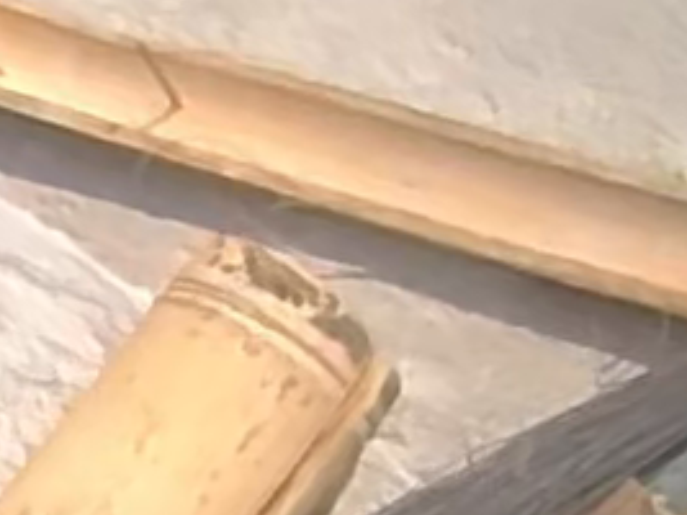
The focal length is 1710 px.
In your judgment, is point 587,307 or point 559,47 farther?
point 559,47

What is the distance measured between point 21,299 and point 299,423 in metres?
0.165

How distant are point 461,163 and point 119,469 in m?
0.260

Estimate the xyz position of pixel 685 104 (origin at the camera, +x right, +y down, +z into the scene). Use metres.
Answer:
(0.157, -0.070, 0.786)

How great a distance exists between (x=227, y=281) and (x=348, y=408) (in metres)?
0.059

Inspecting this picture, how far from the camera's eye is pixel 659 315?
70.2 centimetres

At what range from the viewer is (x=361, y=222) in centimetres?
73.0

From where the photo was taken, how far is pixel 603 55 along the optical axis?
0.798m

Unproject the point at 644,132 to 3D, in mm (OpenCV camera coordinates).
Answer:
(137, -57, 780)

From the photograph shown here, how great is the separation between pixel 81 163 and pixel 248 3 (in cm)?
12.2

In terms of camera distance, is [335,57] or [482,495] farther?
[335,57]

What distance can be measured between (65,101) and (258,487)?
0.893 feet

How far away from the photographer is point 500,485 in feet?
1.714

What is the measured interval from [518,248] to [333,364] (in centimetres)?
16.6

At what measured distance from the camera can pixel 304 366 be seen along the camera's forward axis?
1.871 ft

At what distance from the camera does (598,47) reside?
2.624ft

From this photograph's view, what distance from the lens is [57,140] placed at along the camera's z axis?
76.2cm

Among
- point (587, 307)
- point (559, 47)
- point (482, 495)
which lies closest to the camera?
point (482, 495)

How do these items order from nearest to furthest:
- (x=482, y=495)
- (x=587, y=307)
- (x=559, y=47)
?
(x=482, y=495) → (x=587, y=307) → (x=559, y=47)

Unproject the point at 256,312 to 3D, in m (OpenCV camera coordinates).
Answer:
(-0.029, 0.018, 0.571)

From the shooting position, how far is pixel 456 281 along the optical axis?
72.8 centimetres

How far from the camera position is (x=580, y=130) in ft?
2.579

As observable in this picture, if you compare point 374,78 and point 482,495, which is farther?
point 374,78
